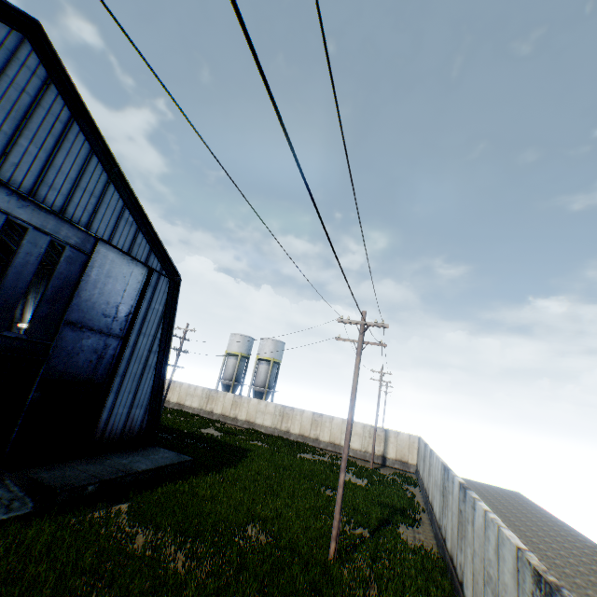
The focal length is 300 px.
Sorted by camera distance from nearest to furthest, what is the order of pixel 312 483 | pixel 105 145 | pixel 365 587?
pixel 365 587 < pixel 105 145 < pixel 312 483

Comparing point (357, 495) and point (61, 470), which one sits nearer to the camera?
point (61, 470)

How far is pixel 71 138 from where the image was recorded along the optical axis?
1363 cm

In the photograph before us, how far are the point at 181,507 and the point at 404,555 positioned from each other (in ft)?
31.2

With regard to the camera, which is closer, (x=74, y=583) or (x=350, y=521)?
(x=74, y=583)

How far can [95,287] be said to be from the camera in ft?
50.2

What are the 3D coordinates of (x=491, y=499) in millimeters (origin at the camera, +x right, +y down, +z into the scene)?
(17302, 18057, 26812)

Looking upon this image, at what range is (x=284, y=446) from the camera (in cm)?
3136

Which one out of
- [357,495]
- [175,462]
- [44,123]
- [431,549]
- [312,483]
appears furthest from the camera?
[312,483]

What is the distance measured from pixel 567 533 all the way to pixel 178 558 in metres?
27.3

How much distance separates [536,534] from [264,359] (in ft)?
113

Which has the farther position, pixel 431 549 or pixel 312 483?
pixel 312 483

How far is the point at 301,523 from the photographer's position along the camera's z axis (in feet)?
43.1

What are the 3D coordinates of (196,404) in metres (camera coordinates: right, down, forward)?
(-13.99, 14.50, 40.88)

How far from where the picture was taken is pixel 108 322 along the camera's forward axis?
1612 cm

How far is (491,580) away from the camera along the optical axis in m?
7.17

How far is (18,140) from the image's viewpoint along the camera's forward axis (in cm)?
1184

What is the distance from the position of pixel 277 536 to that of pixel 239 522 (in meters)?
1.78

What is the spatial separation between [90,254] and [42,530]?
1112cm

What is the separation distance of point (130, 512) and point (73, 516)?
5.89 feet

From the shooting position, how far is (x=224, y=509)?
44.0 ft

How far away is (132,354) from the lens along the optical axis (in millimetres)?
17781

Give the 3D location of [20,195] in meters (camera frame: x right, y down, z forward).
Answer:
(-11.11, -4.12, 11.95)
